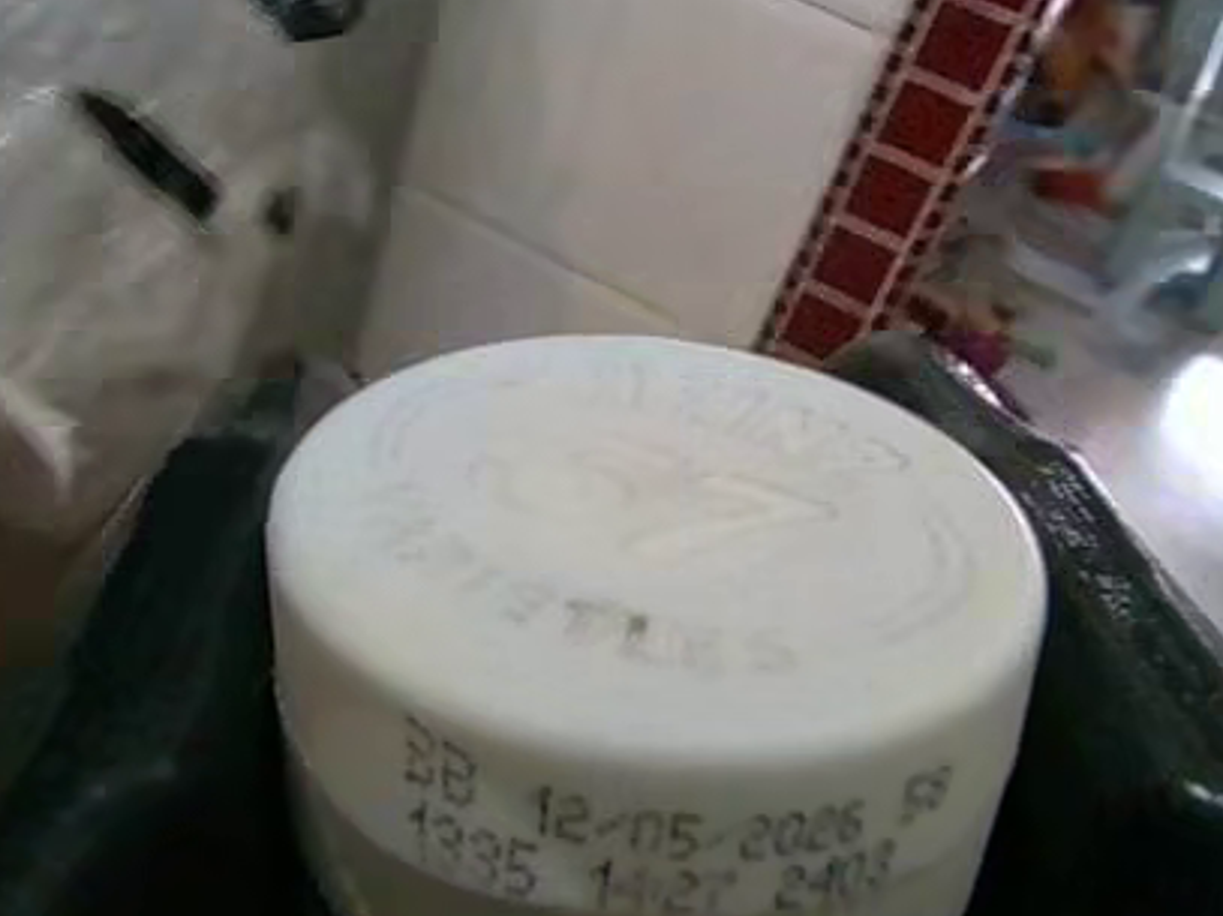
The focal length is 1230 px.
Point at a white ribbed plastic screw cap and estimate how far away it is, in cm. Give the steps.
Location: (656, 629)
Edges: (280, 693), (1026, 693)
Span in pixels = 1026 - 280 = 746 px
Physical span ~ 3.6 cm
Depth = focal length * physical span / span in pixels = 1230 * 3.6 / 746 = 5.9 cm
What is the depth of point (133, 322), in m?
0.391
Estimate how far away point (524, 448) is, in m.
0.068
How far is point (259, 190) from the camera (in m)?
0.415
